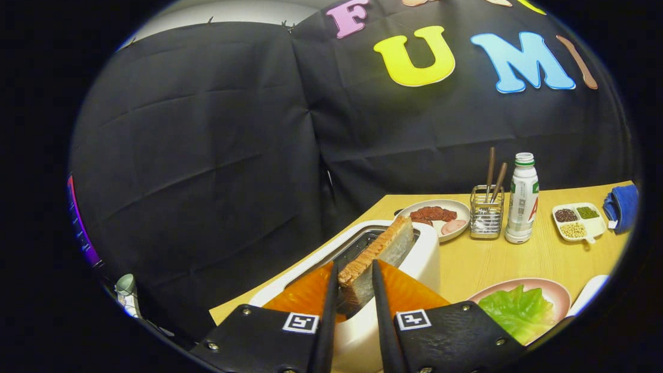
Between the wooden bench near 506,262 and the white toaster near 421,255, the distance is 26 cm.
The white toaster near 421,255 is at a depth of 16 cm.
The segment joining the white plastic bottle near 522,198 and the spot at pixel 231,251 has a length of 88 cm.
In camera coordinates, the wooden bench near 506,262 has a depth of 22 cm.
The spot at pixel 199,217 is at a depth of 58 cm.
